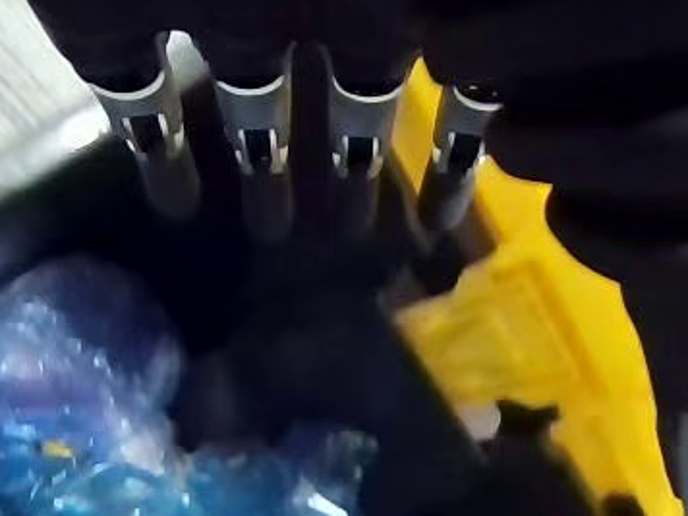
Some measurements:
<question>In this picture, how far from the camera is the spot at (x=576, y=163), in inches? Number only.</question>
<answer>2.9</answer>
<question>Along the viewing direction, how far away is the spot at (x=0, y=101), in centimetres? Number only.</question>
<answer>52.0</answer>
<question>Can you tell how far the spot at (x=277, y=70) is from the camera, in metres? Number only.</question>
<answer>0.128</answer>
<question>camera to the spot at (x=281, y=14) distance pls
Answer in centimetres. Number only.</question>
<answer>8.1</answer>
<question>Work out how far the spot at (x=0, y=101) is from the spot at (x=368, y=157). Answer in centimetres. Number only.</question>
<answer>48.3</answer>
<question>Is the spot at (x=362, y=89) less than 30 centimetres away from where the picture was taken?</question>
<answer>Yes</answer>
